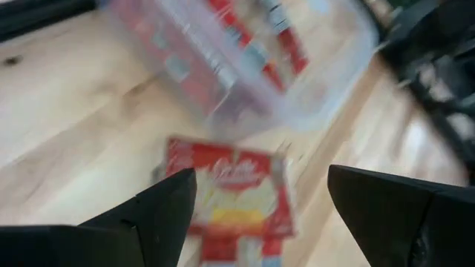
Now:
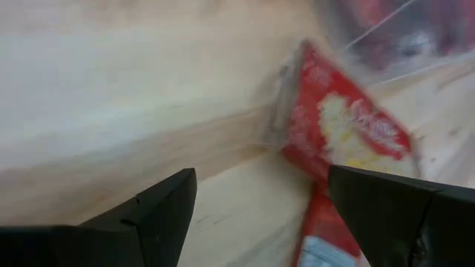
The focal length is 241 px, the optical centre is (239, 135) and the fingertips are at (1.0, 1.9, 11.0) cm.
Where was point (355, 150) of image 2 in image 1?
[218, 202]
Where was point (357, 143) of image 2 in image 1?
[220, 194]
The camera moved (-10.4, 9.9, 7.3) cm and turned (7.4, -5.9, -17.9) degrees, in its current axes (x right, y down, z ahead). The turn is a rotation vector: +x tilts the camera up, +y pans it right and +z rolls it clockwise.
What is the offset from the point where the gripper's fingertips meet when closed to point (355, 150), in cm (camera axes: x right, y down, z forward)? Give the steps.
In image 1: (218, 202)
Lens distortion: small
Without the rotation = (218, 202) rotated by (-7.4, 5.9, 17.9) degrees = (217, 229)
Disparity in x = 217 - 355 = -138 px
Pixels from centre = 217 - 239 = -22 px
Depth = (focal length × move right - pixels from centre × move ahead) / disparity = (241 × (-10.4) - (-22) × 7.3) / (-138) = (-2506.4 - (-160.6)) / (-138) = -2345.8 / (-138) = 17.0 cm
Right of the camera = (x - centre x) × depth / focal length = (355 - 239) × 17.0 / 241 = 8.2 cm
Down from the camera = (y - centre y) × depth / focal length = (150 - 135) × 17.0 / 241 = 1.1 cm
From the fingertips = (right, down, depth) - fingertips = (8.2, 1.1, 17.0) - (1.0, 1.9, 11.0) = (7.2, -0.8, 6.0) cm
Between the fingers? no
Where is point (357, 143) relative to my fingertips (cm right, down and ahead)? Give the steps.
In image 1: (220, 194)
Lens distortion: small
Without the rotation = (220, 194) rotated by (-7.4, 5.9, 17.9) degrees = (222, 222)
Disparity in x = 222 - 357 = -135 px
Pixels from centre = 222 - 239 = -17 px
Depth = (focal length × move right - pixels from centre × move ahead) / disparity = (241 × (-10.4) - (-17) × 7.3) / (-135) = (-2506.4 - (-124.1)) / (-135) = -2382.3 / (-135) = 17.6 cm
Right of the camera = (x - centre x) × depth / focal length = (357 - 239) × 17.6 / 241 = 8.6 cm
Down from the camera = (y - centre y) × depth / focal length = (143 - 135) × 17.6 / 241 = 0.6 cm
From the fingertips = (right, down, depth) - fingertips = (8.6, 0.6, 17.6) - (1.0, 1.9, 11.0) = (7.6, -1.3, 6.6) cm
Between the fingers? no
